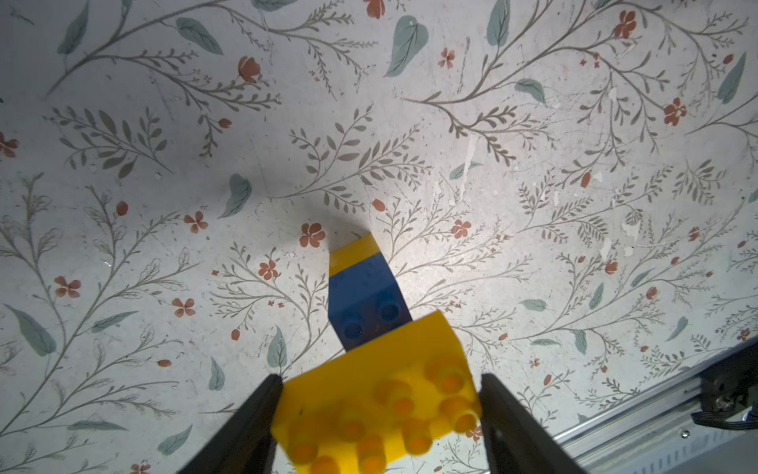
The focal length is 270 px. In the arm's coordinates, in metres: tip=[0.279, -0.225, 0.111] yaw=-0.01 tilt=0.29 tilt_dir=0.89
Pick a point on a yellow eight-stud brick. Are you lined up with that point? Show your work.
Yellow eight-stud brick: pixel (380, 402)
Where the gripper would land: (378, 387)
Offset right in the image ≈ -0.002 m
Offset up in the image ≈ 0.006 m, after correcting for the viewing angle (in raw pixels, the point is below the landing spot)
Image right, in the arm's axes = (cos(yaw), sin(yaw)) = (cos(-0.01), sin(-0.01)) = (1.000, -0.010)
Image up, in the arm's axes = (-sin(yaw), cos(yaw)) = (0.010, 1.000)
Move = offset right · image right + offset up · image up = -0.002 · (1.000, -0.010) + 0.006 · (0.010, 1.000) = (-0.002, 0.006) m
Goal = tip + move = (0.279, -0.225) + (-0.002, 0.006) = (0.277, -0.219) m
Distance to move = √((-0.002)² + 0.006²) = 0.006 m
Lined up (within 0.02 m)? 0.006 < 0.02, so yes
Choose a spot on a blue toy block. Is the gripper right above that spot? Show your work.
Blue toy block: pixel (365, 296)
Where the gripper would land: (378, 387)
Offset right in the image ≈ -0.001 m
Offset up in the image ≈ 0.022 m
Image right, in the arm's axes = (cos(yaw), sin(yaw)) = (cos(-0.01), sin(-0.01)) = (1.000, -0.010)
Image up, in the arm's axes = (-sin(yaw), cos(yaw)) = (0.010, 1.000)
Move = offset right · image right + offset up · image up = -0.001 · (1.000, -0.010) + 0.022 · (0.010, 1.000) = (-0.001, 0.022) m
Goal = tip + move = (0.279, -0.225) + (-0.001, 0.022) = (0.278, -0.203) m
Distance to move = √((-0.001)² + 0.022²) = 0.022 m
Lined up (within 0.02 m)? 0.022 ≥ 0.02, so no
